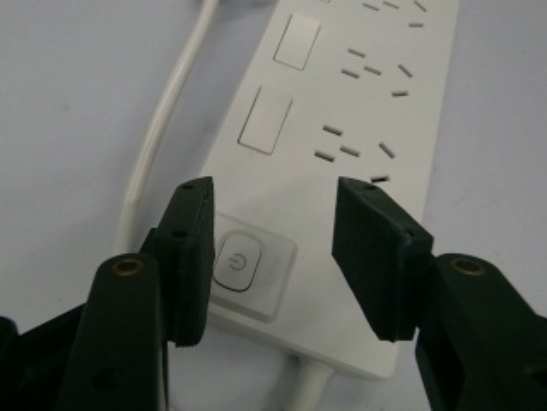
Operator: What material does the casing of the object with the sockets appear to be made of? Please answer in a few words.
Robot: Smooth, rigid plastic
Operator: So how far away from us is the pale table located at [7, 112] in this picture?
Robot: Roughly 15.4 centimetres.
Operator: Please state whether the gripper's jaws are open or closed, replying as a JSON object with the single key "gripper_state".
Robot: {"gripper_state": "open"}
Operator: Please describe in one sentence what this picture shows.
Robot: A dark two-fingered gripper is positioned over a white power strip with a power button and several sockets, which rests on a pale surface beside a white cable.
